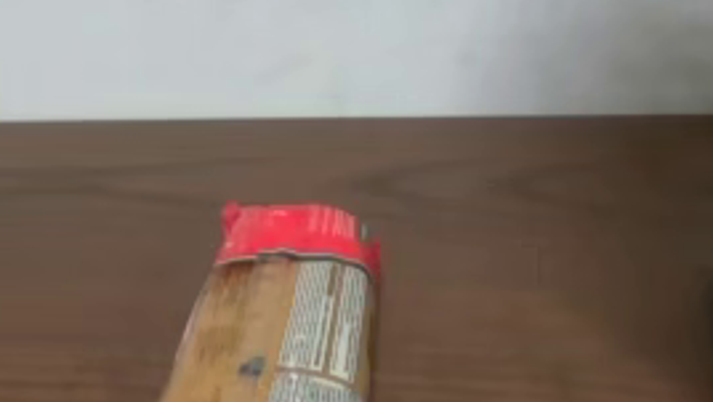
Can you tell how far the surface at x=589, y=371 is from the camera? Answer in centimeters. 39.4 cm
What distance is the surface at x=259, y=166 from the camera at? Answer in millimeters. 572 mm
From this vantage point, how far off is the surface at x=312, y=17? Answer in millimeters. 597 mm
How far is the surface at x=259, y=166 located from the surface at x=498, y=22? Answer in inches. 7.3 in
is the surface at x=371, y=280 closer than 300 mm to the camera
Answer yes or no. no
